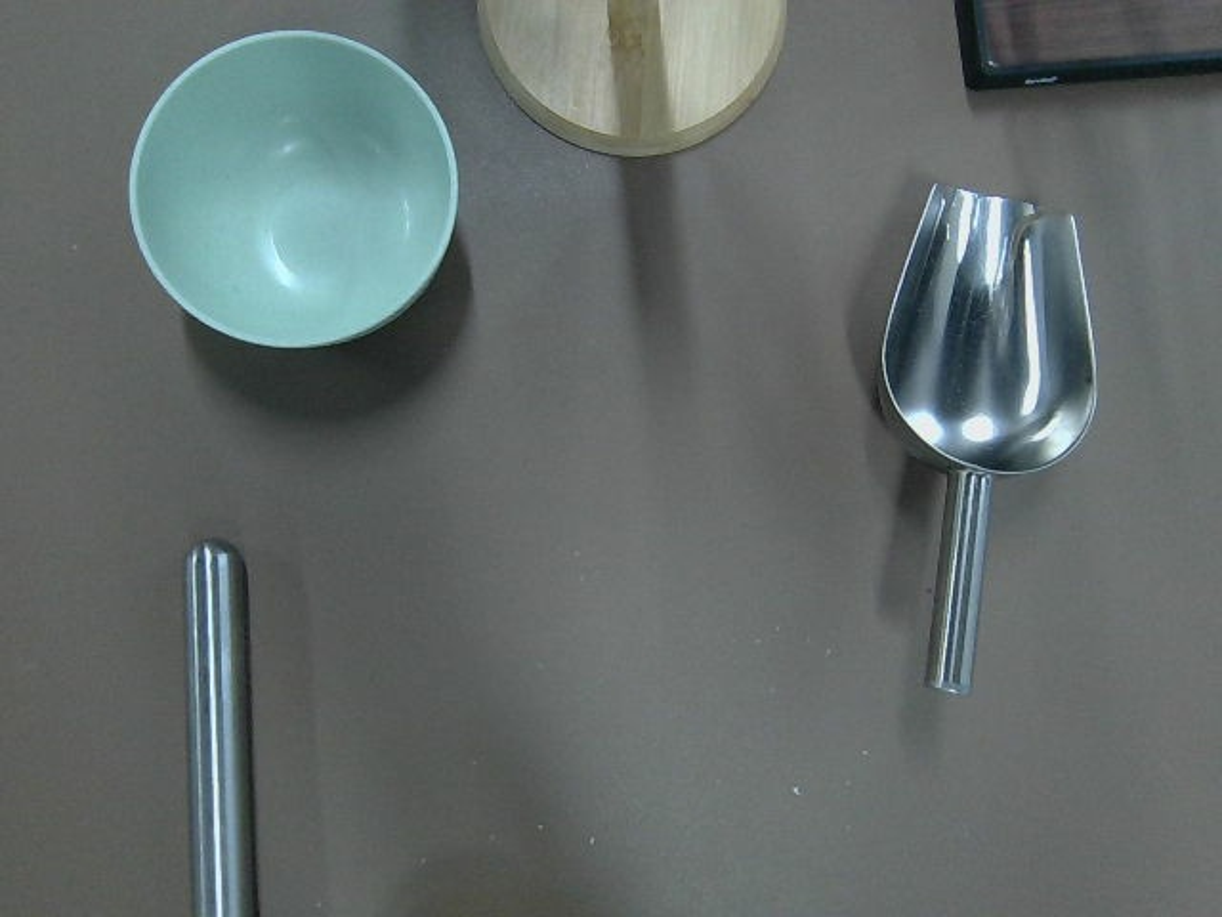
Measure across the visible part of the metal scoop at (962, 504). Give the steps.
Physical size ≈ 23.2 cm
Endpoints: (927, 682), (1023, 203)
Size in the image = √((1023 - 927)² + (682 - 203)²) = 489 px
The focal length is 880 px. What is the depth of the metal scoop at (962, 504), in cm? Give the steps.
Distance from the camera = focal length × physical size / size in the image = 880 × 23.2 / 489 = 41.8 cm
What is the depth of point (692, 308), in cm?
42.7
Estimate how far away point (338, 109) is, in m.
0.400
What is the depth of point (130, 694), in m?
0.403
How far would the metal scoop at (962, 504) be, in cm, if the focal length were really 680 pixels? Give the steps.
Distance from the camera = focal length × physical size / size in the image = 680 × 23.2 / 489 = 32.3 cm
